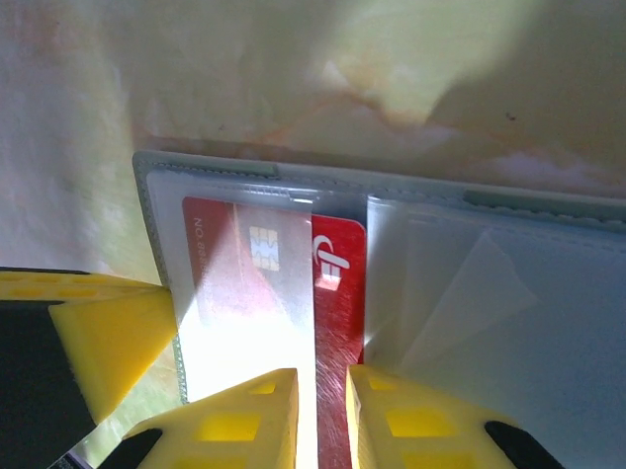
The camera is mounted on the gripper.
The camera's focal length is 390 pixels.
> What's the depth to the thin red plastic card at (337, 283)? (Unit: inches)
3.6 in from the camera.
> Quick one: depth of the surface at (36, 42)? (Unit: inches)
Looks like 5.7 in.
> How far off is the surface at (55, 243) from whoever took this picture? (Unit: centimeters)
About 19.4 cm from the camera.
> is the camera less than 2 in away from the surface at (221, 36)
no
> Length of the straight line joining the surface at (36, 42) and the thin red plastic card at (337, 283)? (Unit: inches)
I get 5.9 in.
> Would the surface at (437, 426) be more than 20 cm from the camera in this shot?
no
